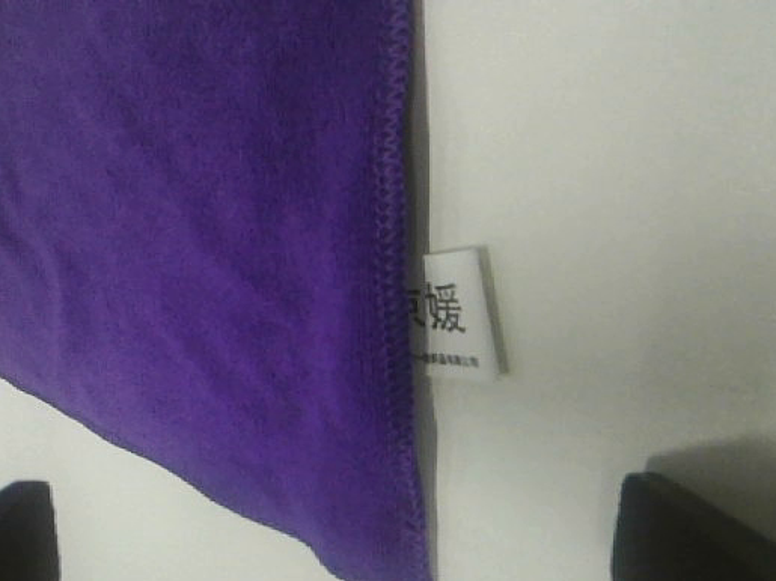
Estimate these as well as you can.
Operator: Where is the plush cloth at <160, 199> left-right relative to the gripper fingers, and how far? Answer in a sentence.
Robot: Relative to the jaws, the side-to-side position of the plush cloth at <160, 199> is 4.5 cm left.
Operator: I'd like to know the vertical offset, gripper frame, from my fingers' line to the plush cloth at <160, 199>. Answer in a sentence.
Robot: The gripper's vertical error to the plush cloth at <160, 199>, expressed in its own frame, is 3.4 cm up.
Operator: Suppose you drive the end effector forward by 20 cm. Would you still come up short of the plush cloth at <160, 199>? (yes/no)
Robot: No.
